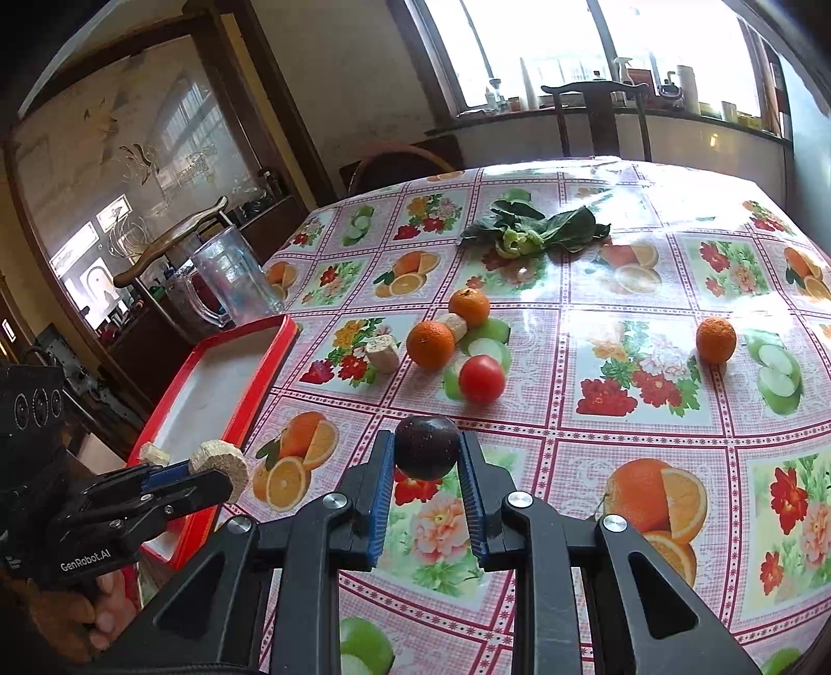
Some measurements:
**I want a half-size crop that includes the part of the red-rimmed white tray at [214, 397]. Which half do I discard, right or left?**
right

**Of the right or left border of the picture, which does the red-rimmed white tray at [214, 397] sit nearer to?**
left

